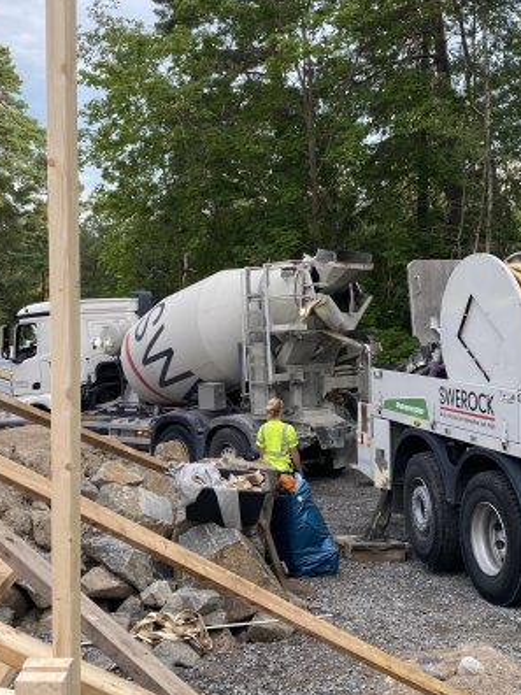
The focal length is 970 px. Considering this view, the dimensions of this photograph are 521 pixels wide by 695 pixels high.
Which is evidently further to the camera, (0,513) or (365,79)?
(365,79)

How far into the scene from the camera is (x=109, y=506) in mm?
8275

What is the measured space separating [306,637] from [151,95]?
15919 mm

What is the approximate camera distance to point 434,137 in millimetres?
20217

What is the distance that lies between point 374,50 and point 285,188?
11.4 feet

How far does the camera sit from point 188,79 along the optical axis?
834 inches

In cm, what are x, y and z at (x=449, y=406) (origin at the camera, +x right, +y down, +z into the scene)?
(169, 52, 866)

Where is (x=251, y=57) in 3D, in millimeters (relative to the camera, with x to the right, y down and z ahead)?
(-192, -6415, 21415)

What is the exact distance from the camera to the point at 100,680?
2.87 m

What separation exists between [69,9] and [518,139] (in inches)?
721

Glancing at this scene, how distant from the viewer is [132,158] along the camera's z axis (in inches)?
838

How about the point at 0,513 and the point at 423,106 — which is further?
the point at 423,106

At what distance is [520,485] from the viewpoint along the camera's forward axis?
25.2ft

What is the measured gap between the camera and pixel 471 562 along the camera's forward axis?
8456 mm

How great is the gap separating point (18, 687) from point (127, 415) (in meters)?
13.3

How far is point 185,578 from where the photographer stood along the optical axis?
25.0 feet

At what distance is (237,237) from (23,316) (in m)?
5.79

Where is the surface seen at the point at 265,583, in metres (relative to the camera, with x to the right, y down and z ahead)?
(0.04, 1.85, 7.67)

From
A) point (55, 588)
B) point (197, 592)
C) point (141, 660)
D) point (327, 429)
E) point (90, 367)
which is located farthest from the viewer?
point (90, 367)

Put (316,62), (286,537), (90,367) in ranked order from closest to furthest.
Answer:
(286,537) < (90,367) < (316,62)

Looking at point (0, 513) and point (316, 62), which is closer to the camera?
point (0, 513)

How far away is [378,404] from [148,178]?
12.7m

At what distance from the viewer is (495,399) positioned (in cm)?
785
